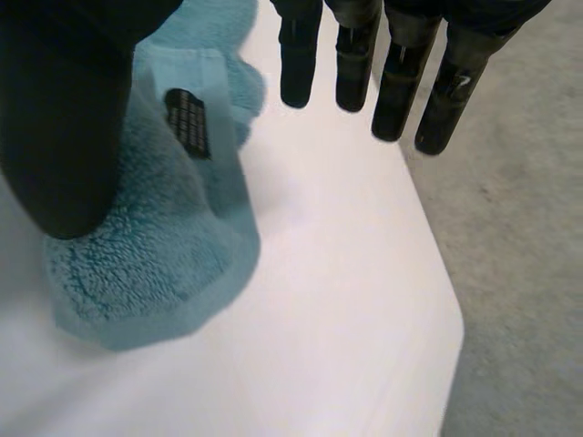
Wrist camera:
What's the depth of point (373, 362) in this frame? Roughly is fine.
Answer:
around 36cm
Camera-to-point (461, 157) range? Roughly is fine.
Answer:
around 62cm
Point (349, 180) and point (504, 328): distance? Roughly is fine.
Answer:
around 45cm
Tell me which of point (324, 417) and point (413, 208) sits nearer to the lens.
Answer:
point (324, 417)
